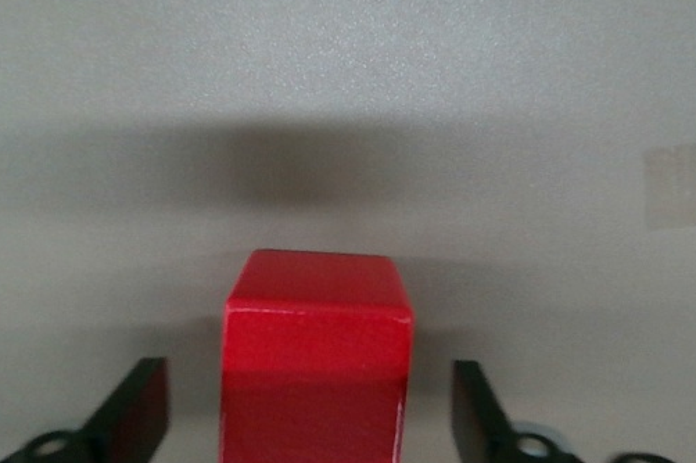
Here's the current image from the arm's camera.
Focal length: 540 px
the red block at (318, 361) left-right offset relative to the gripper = 0.4 centimeters right.
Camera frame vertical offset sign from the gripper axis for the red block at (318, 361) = Up.
